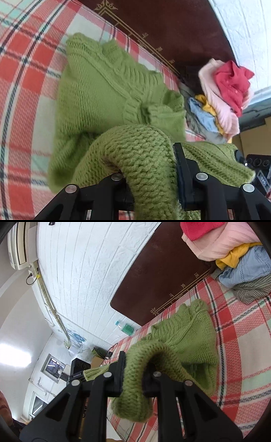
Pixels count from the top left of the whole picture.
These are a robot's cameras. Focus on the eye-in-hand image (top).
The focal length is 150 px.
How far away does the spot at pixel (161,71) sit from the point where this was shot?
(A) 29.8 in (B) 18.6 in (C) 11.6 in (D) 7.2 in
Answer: B
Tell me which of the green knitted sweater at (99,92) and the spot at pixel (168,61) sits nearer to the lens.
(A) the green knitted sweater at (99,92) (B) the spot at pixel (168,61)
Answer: A
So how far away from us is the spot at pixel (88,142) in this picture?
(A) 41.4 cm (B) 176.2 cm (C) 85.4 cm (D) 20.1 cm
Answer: D
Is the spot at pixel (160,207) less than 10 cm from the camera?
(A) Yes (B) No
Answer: A
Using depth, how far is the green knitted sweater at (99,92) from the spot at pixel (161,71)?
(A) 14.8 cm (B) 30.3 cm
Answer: B
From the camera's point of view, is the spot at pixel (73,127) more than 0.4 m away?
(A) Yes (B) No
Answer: B
